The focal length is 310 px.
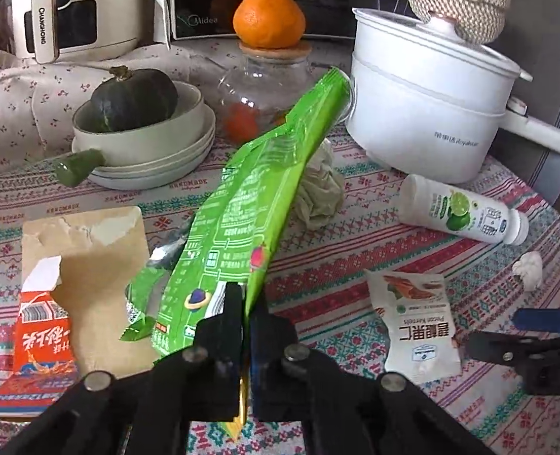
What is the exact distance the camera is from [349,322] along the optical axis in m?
0.225

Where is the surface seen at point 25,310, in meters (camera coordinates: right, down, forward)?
(-0.192, 0.067, 0.174)

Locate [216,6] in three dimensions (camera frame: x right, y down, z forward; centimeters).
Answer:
(-7.5, -28.5, 32.4)

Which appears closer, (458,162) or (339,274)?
(339,274)

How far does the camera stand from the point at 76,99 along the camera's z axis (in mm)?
336

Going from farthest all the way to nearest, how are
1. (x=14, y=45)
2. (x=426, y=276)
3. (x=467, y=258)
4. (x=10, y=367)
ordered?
(x=14, y=45)
(x=467, y=258)
(x=426, y=276)
(x=10, y=367)

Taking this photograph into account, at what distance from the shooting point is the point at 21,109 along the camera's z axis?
30.6cm

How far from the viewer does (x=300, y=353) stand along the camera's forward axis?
8.3cm

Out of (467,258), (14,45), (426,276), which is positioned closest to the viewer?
(426,276)

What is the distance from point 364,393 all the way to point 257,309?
48 millimetres

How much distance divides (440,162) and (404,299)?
194 mm

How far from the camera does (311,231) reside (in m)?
0.288

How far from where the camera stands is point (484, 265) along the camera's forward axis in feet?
0.906

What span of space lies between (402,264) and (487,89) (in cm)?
20.9

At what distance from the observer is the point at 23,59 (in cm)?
31.9

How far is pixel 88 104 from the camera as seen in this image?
0.911 feet

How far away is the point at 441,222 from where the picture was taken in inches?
11.08

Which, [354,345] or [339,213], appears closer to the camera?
[354,345]

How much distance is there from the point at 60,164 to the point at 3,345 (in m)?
0.164

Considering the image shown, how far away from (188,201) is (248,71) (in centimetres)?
16.3

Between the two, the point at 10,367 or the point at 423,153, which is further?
the point at 423,153

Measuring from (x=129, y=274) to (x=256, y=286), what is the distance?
150 millimetres

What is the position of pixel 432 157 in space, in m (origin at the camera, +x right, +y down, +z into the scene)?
(0.178, -0.078, 0.324)
